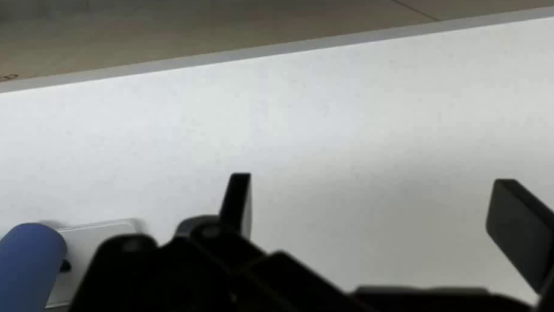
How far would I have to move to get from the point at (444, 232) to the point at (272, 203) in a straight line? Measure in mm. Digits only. 206
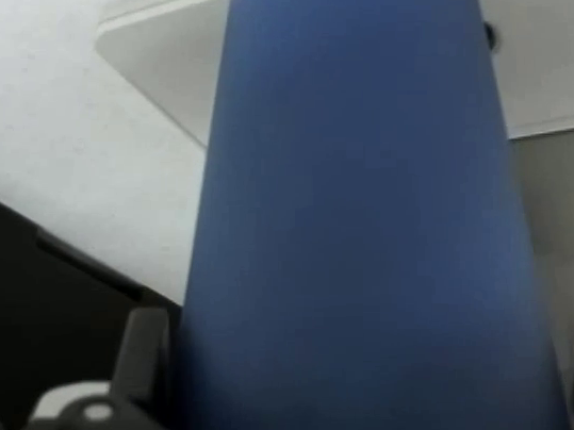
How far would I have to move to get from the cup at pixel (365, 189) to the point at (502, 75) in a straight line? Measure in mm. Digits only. 104
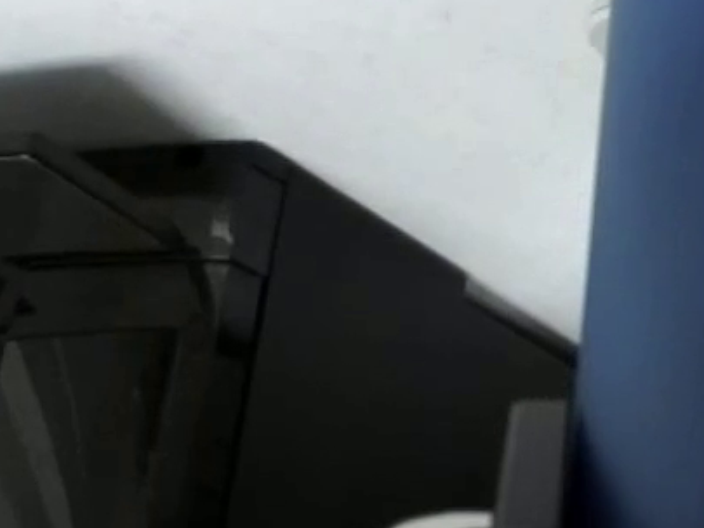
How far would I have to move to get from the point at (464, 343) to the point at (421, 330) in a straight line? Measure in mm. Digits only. 25
